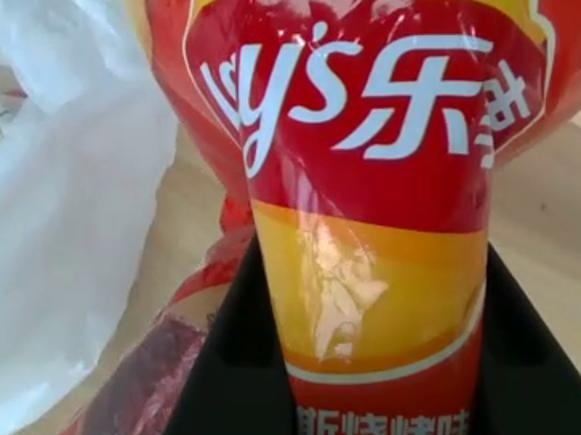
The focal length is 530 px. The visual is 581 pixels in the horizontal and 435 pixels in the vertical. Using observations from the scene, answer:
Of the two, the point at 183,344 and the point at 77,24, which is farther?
the point at 77,24

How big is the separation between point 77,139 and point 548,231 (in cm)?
29.1

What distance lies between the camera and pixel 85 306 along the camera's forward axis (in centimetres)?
20.5

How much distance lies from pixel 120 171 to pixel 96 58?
8.4cm

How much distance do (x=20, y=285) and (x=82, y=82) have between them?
5.04 inches

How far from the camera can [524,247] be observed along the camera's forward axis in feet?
1.07

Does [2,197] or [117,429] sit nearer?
[117,429]

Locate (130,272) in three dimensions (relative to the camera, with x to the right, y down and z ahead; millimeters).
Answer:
(-67, 23, 224)

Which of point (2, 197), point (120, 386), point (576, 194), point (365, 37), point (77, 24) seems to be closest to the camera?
point (365, 37)

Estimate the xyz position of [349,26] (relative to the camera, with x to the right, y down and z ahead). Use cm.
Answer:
(0.7, -2.3, 6.1)

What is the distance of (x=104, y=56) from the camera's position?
10.37 inches

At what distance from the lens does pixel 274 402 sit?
0.07 m

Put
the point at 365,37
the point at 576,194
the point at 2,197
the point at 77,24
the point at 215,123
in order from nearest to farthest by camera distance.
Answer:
the point at 365,37, the point at 215,123, the point at 2,197, the point at 77,24, the point at 576,194

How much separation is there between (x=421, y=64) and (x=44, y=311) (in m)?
0.18

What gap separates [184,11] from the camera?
0.08 metres

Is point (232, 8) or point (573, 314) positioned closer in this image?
point (232, 8)

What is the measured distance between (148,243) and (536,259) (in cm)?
23.7

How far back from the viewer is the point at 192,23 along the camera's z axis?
3.10 inches

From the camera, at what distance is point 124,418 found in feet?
0.34

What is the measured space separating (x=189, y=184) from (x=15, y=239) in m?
0.14

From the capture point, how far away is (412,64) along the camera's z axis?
6.1cm

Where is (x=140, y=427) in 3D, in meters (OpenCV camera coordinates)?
(-0.029, 0.040, 0.100)

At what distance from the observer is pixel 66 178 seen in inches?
7.71
